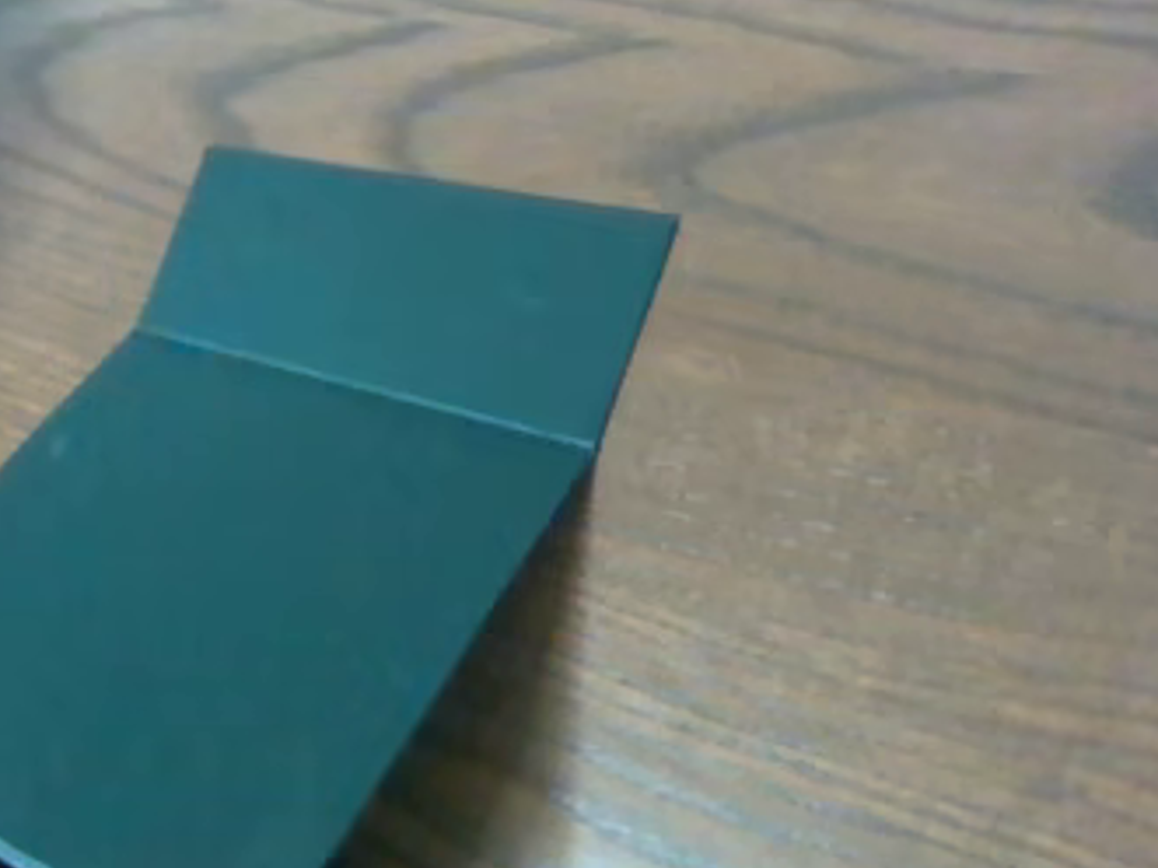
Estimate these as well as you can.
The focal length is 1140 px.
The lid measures 25.4 cm across.
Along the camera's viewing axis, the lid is 33.0 cm out.
